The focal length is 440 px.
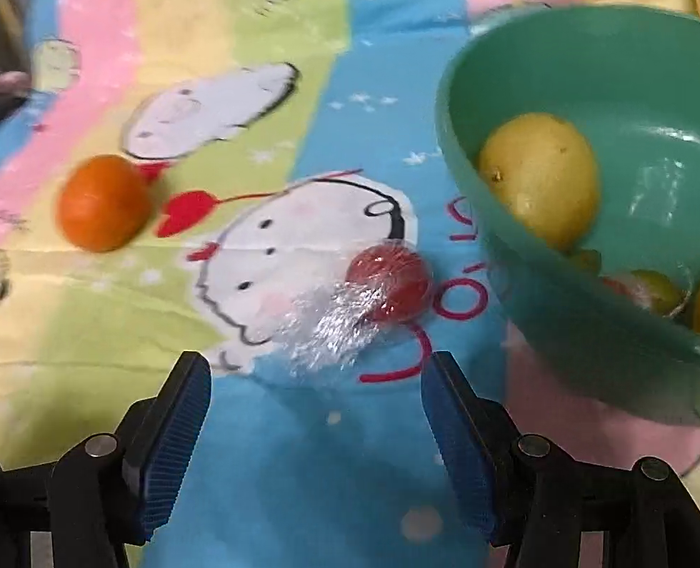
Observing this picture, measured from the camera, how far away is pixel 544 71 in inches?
7.35

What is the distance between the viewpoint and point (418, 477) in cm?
13.9

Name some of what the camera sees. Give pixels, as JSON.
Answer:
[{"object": "red film-wrapped fruit", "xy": [386, 283]}, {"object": "green bowl", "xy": [468, 158]}]

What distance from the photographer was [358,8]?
0.37 meters

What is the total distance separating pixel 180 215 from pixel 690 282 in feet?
0.91

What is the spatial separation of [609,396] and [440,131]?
102 millimetres

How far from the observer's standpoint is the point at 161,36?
40.8 centimetres

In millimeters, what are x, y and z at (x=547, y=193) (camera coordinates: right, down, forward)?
(74, -32, 149)

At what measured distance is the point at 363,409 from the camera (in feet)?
0.52

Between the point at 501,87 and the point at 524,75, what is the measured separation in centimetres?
2.0

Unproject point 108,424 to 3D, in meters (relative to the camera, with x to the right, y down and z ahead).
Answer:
(-0.106, 0.066, 0.169)

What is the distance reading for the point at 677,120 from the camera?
18.6 cm

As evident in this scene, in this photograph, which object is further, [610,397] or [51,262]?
[51,262]

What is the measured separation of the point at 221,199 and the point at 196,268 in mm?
56

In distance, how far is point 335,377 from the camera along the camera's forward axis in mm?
169

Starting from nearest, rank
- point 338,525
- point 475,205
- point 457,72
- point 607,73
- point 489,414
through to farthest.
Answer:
point 489,414 → point 475,205 → point 338,525 → point 457,72 → point 607,73

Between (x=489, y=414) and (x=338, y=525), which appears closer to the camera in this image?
(x=489, y=414)

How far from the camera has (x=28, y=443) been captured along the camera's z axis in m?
0.17
